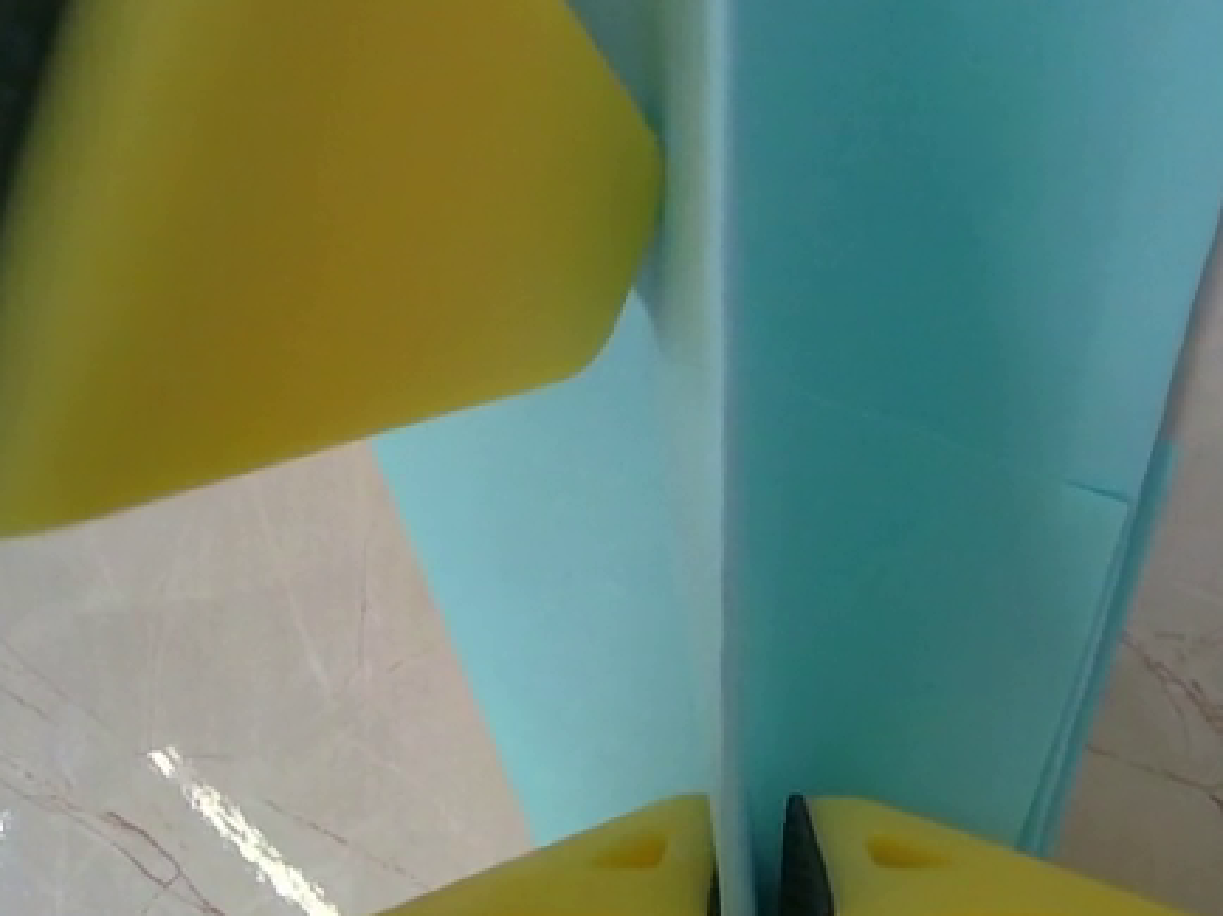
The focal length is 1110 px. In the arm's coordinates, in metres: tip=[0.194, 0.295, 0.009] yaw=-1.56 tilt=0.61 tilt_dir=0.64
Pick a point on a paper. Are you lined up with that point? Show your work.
Paper: at (993, 176)
Where the gripper would land, going straight down: (770, 849)
Error right in the picture ≈ 0.020 m
Error up in the picture ≈ 0.055 m
Picture right, in the arm's axes = (cos(yaw), sin(yaw)) = (cos(-1.56), sin(-1.56)) = (0.011, -1.000)
Picture up, in the arm's axes = (-sin(yaw), cos(yaw)) = (1.000, 0.011)
Move = error right · picture right + error up · picture up = 0.020 · (0.011, -1.000) + 0.055 · (1.000, 0.011) = (0.055, -0.019) m
Goal = tip + move = (0.194, 0.295) + (0.055, -0.019) = (0.249, 0.276) m
Distance to move = √(0.055² + (-0.019)²) = 0.058 m
Lined up (within 0.02 m)? 0.058 ≥ 0.02, so no
